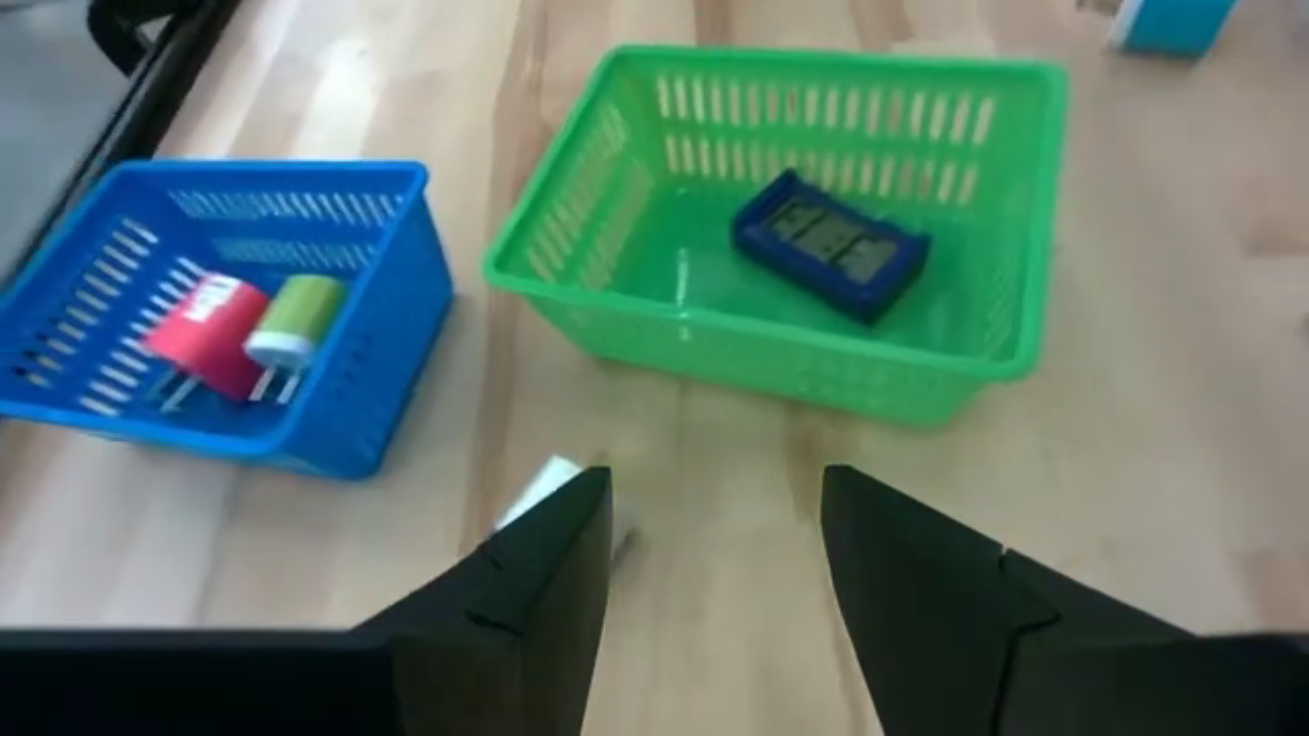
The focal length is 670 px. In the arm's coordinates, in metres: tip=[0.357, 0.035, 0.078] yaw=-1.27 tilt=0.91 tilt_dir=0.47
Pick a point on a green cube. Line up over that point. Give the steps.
Green cube: at (297, 317)
Where the gripper would land: (766, 605)
Error right in the image ≈ -0.157 m
Error up in the image ≈ 0.100 m
Image right, in the arm's axes = (cos(yaw), sin(yaw)) = (cos(-1.27), sin(-1.27)) = (0.296, -0.955)
Image up, in the arm's axes = (-sin(yaw), cos(yaw)) = (0.955, 0.296)
Move = error right × image right + error up × image up = -0.157 × (0.296, -0.955) + 0.100 × (0.955, 0.296) = (0.049, 0.180) m
Target = tip + move = (0.357, 0.035) + (0.049, 0.180) = (0.406, 0.215) m
Length of the move = √(0.049² + 0.180²) = 0.187 m
Already lined up (within 0.02 m)? 0.187 ≥ 0.02, so no
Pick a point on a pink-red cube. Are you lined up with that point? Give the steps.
Pink-red cube: at (201, 336)
Where the gripper would land: (766, 605)
Error right in the image ≈ -0.194 m
Error up in the image ≈ 0.096 m
Image right, in the arm's axes = (cos(yaw), sin(yaw)) = (cos(-1.27), sin(-1.27)) = (0.296, -0.955)
Image up, in the arm's axes = (-sin(yaw), cos(yaw)) = (0.955, 0.296)
Move = error right × image right + error up × image up = -0.194 × (0.296, -0.955) + 0.096 × (0.955, 0.296) = (0.034, 0.214) m
Target = tip + move = (0.357, 0.035) + (0.034, 0.214) = (0.391, 0.249) m
Length of the move = √(0.034² + 0.214²) = 0.217 m
Lined up (within 0.02 m)? 0.217 ≥ 0.02, so no
